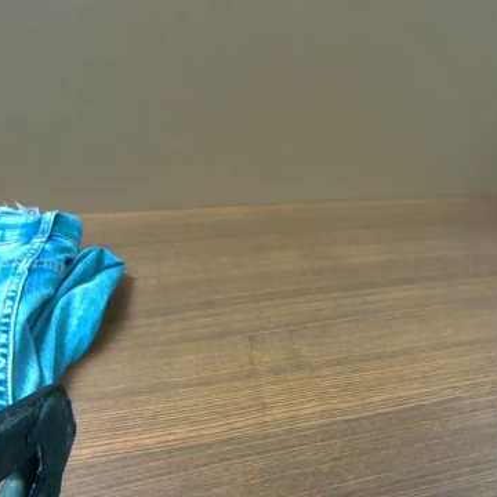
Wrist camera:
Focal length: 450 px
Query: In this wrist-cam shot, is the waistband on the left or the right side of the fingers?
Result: Left, judging by the image.
